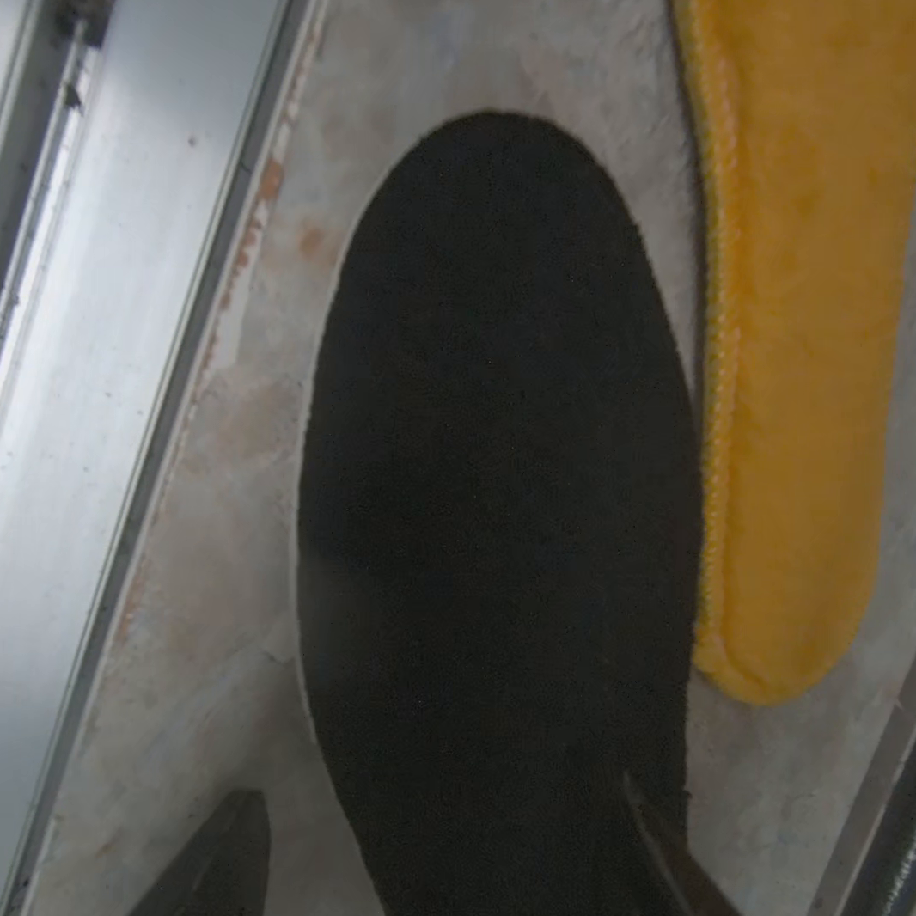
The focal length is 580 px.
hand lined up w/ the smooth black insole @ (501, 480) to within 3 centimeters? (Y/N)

N.

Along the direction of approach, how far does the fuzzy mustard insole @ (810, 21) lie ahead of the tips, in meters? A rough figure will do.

0.07

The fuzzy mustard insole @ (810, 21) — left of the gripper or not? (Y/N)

N.

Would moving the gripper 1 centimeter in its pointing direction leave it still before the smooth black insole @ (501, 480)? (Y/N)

Y.

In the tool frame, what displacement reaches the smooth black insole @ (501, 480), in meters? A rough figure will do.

0.01 right, 0.04 up, 0.03 forward

